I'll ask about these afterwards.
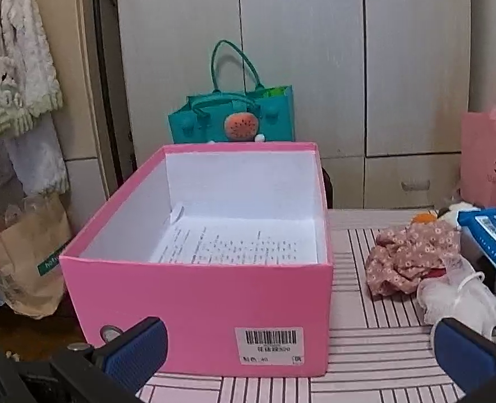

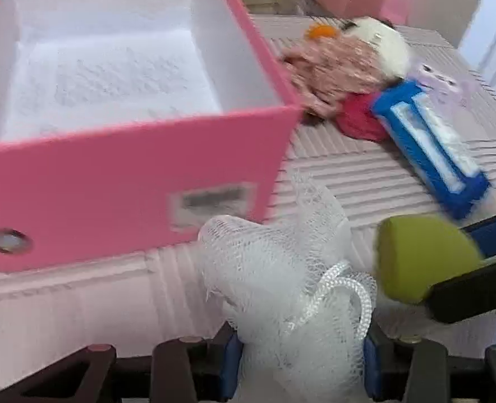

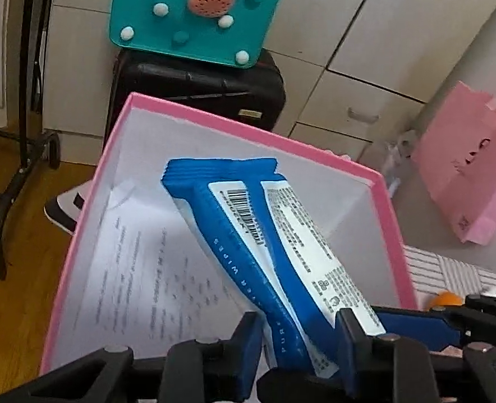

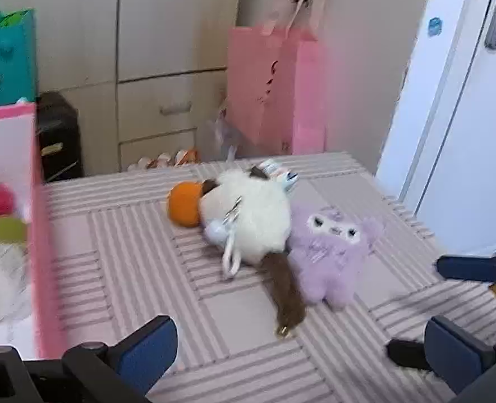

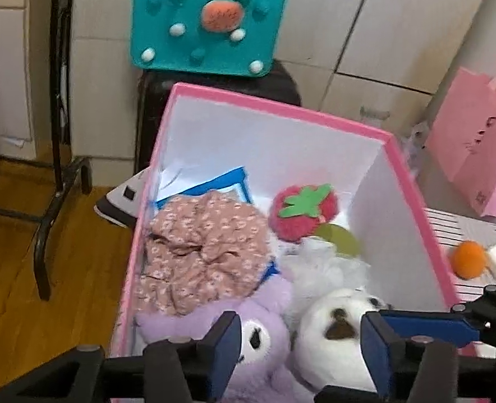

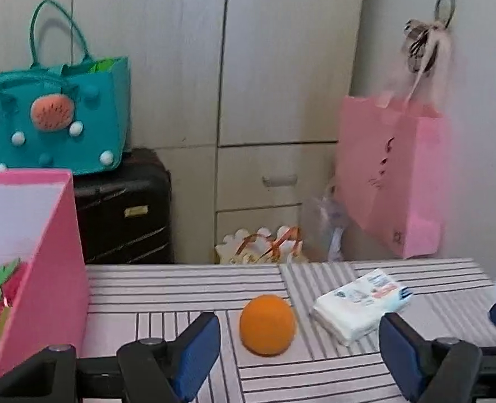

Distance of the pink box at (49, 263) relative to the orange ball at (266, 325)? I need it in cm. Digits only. 14.6
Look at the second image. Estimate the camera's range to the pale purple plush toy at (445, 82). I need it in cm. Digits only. 40.5
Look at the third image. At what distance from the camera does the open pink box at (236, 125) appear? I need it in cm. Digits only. 29.3
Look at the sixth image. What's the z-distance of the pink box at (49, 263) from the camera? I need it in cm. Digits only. 21.7
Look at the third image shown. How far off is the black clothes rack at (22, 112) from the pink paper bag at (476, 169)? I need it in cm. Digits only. 99.0
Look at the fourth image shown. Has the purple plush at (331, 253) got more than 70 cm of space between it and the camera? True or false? false
